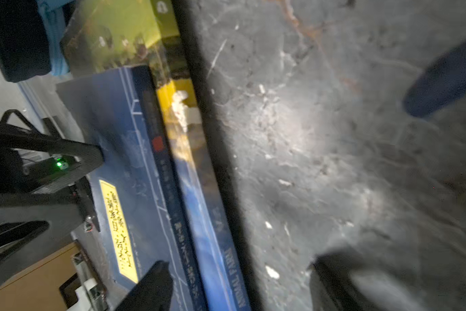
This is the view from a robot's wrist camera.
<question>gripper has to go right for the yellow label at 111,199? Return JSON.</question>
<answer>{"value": false}</answer>
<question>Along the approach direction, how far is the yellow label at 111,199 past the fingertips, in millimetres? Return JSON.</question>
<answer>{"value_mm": 89}</answer>
